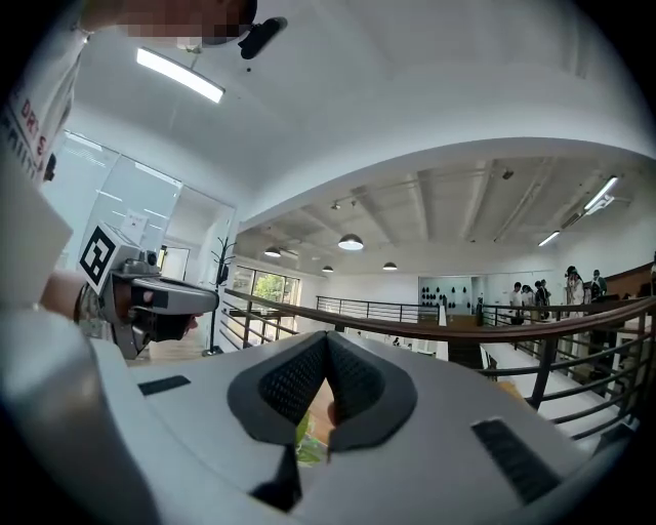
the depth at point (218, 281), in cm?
Roughly 191 centimeters
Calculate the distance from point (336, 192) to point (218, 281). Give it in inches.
Roughly 77 inches
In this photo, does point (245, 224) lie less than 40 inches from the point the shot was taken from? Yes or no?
No
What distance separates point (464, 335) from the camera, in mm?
Roughly 578 millimeters
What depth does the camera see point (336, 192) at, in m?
Roughly 1.51 meters
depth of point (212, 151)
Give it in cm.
Roughly 193 centimeters
